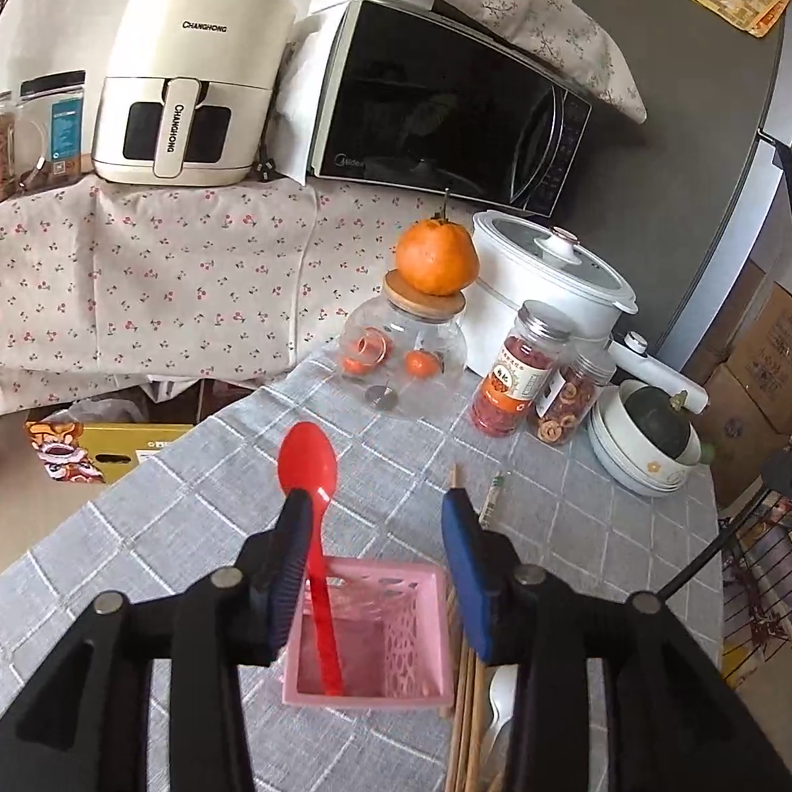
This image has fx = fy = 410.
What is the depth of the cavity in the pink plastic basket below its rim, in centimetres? 9.5 centimetres
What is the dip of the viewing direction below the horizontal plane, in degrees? 39°
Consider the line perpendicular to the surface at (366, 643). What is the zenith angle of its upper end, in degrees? 2°
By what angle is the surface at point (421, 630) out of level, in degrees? 89°
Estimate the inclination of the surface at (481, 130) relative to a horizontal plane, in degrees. 88°
